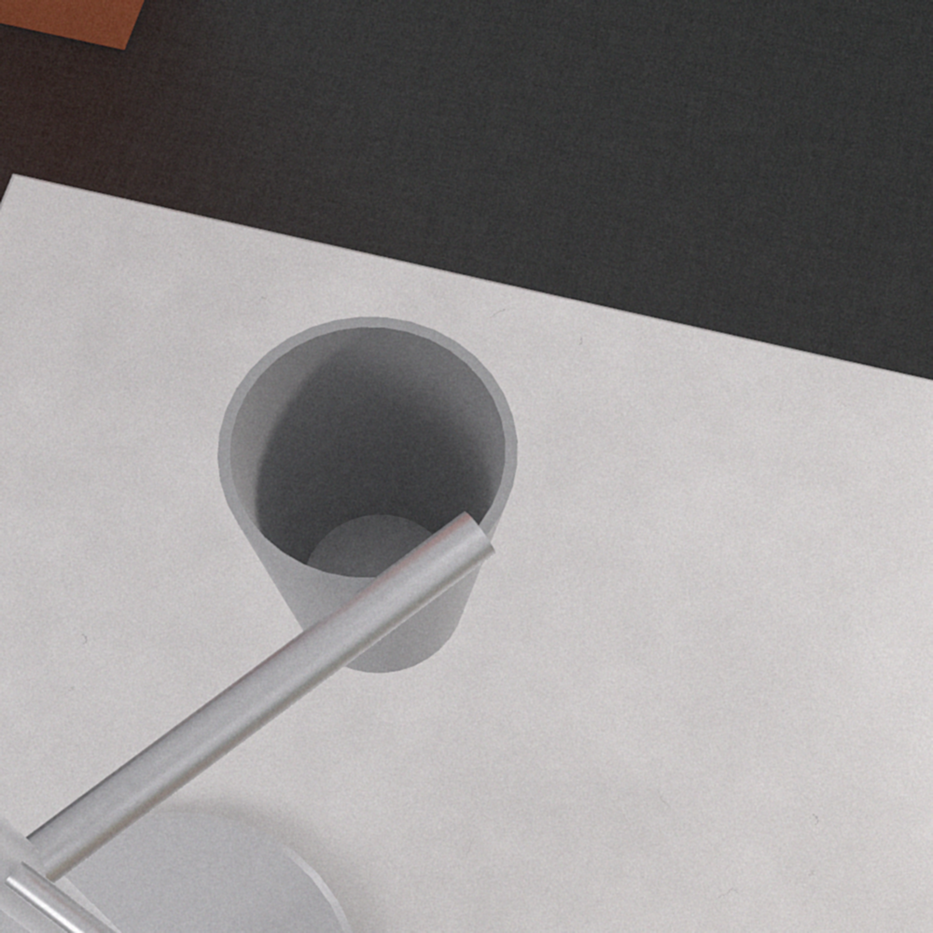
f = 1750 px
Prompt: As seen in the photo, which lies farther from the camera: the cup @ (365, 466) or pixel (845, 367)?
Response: pixel (845, 367)

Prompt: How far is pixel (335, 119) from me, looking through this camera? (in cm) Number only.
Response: 154.6

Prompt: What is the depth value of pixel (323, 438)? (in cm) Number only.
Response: 47.8

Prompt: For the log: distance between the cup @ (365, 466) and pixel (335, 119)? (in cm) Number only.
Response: 109.4

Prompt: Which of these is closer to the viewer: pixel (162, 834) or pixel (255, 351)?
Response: pixel (162, 834)

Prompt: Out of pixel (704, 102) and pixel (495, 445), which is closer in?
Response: pixel (495, 445)

